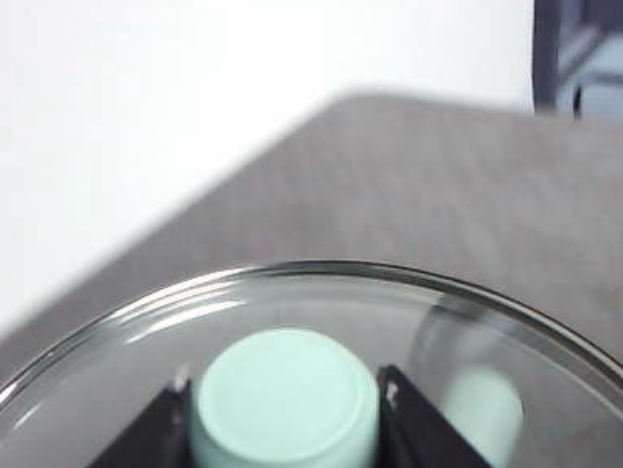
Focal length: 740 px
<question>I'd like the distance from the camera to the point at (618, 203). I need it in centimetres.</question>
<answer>Around 62.7cm.</answer>
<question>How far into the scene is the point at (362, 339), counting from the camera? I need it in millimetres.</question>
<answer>Around 203mm.</answer>
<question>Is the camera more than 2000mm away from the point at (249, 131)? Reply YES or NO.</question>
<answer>NO.</answer>
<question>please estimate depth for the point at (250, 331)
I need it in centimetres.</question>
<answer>Around 20.2cm.</answer>
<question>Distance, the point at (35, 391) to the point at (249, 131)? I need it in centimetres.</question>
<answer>Around 60.6cm.</answer>
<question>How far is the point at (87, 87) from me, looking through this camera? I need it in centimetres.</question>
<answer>Around 58.7cm.</answer>
